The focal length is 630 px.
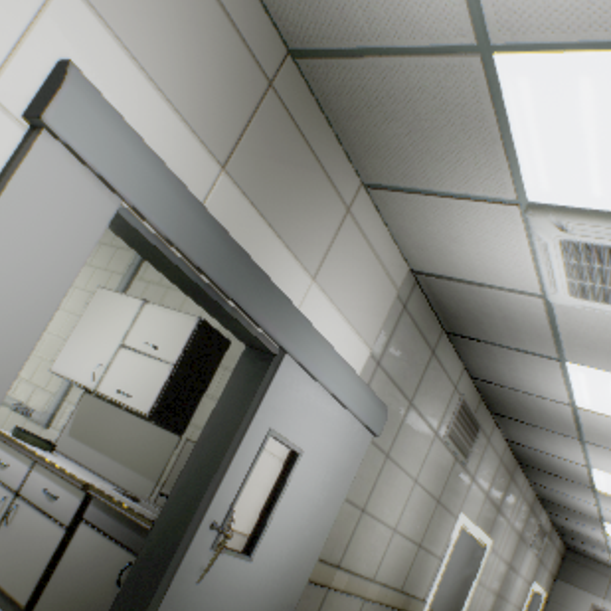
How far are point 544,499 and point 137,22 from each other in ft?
31.7

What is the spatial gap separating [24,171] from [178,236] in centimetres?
69

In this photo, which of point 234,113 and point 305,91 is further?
point 305,91

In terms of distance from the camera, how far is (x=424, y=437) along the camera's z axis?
5688 millimetres

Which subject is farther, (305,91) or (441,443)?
(441,443)

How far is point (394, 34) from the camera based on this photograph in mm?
2758

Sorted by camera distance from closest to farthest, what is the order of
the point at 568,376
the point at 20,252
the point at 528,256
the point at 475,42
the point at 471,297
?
the point at 20,252, the point at 475,42, the point at 528,256, the point at 471,297, the point at 568,376

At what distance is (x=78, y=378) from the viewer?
479 centimetres

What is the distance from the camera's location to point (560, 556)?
44.5 feet

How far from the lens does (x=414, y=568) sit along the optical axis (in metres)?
6.25

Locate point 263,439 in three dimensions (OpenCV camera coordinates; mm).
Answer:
(-237, 772, 3529)

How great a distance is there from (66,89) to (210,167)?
2.81 ft

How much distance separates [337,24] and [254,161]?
703 millimetres

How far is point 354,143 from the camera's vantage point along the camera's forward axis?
3.59m

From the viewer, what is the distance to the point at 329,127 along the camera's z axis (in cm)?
358

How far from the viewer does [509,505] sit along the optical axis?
8794mm

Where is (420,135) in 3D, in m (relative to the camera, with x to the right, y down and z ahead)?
(0.57, -0.84, 3.27)

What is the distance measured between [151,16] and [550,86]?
5.21ft

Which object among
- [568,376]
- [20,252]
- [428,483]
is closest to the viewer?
[20,252]

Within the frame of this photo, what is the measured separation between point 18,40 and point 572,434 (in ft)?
19.8

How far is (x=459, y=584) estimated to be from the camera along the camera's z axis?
25.1ft

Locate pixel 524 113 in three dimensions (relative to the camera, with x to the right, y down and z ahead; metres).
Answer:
(0.94, -0.81, 2.82)

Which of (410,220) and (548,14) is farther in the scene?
(410,220)
